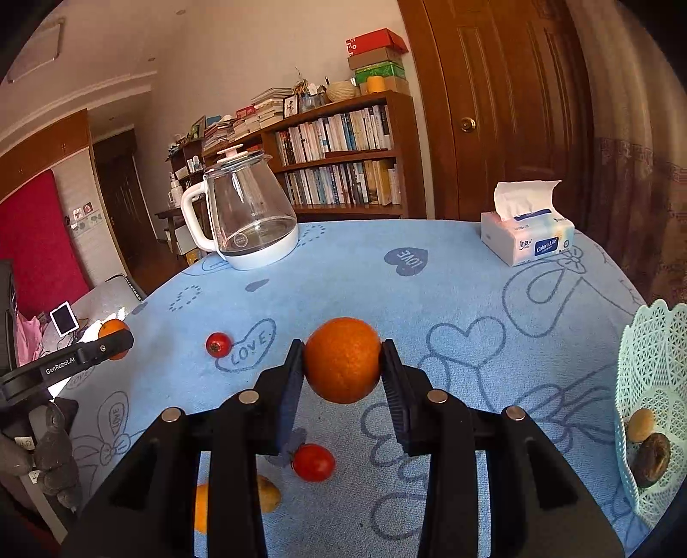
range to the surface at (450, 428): 6 cm
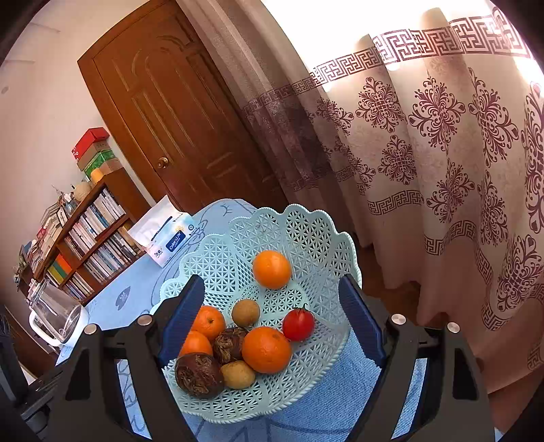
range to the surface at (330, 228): 17 cm
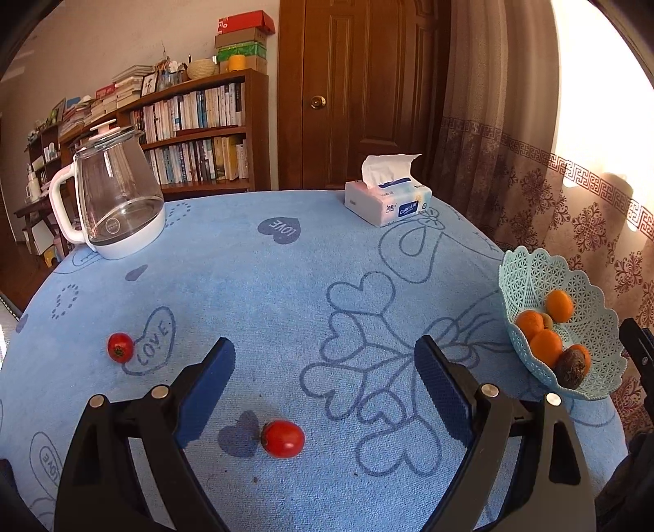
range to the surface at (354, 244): 34 cm
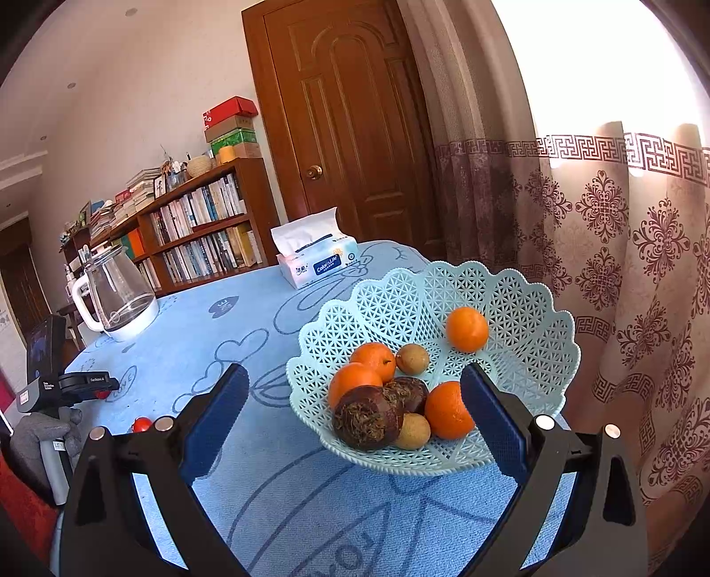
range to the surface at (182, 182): 117 cm
